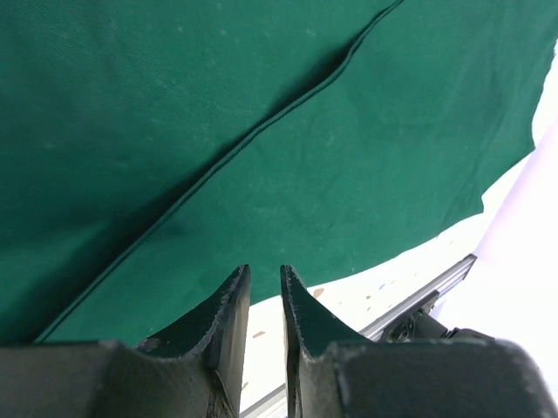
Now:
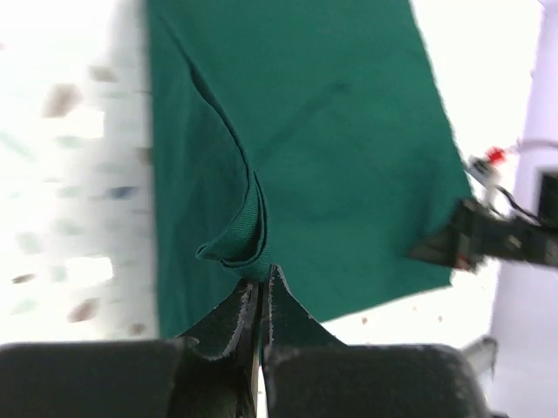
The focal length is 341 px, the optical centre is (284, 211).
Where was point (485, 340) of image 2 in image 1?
[466, 256]
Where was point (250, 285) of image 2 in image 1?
on the gripper
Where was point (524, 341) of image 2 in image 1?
[504, 261]
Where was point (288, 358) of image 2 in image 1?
on the gripper
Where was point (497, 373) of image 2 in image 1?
[467, 283]
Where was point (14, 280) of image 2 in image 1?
out of view
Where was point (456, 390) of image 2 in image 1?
on the gripper
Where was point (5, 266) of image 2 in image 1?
out of view
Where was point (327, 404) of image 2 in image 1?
on the gripper
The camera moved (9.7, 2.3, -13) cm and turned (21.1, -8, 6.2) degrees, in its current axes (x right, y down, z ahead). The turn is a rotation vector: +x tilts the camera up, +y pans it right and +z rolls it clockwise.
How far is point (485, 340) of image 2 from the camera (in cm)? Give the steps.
Match in image 1: (466, 256)
Lens distortion: small
With the camera's turn undone = (466, 256) rotated by (-21.1, 8, -6.2) degrees = (574, 380)
Disparity in x = 574 - 485 = 89 px
Pixels from centre = 574 - 284 = 290 px
Depth = (focal length * move right - pixels from centre * move ahead) / disparity = (341 * 9.7 - 290 * (-13)) / 89 = (3307.7 - (-3770)) / 89 = 7077.7 / 89 = 79.5 cm
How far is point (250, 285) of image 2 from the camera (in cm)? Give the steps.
Match in image 1: it moves with the camera, so can't triangulate
Estimated depth ≈ 11.4 cm
